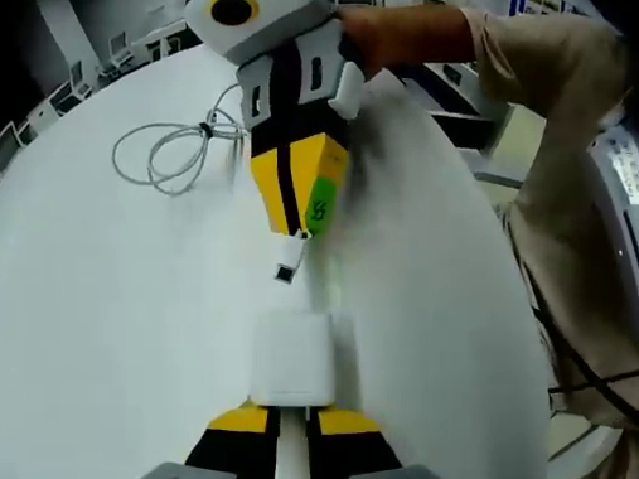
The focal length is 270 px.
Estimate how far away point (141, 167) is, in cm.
23.5
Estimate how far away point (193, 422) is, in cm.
13.0
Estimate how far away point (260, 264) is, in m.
0.165
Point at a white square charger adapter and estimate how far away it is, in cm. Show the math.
Location: (294, 351)
Edge pixels: (253, 358), (333, 358)
Size in the image = 333 - 253 = 80 px
Actual size ≈ 3.1 cm
Distance = focal length · actual size / size in the image = 270 · 3.1 / 80 = 10.5 cm
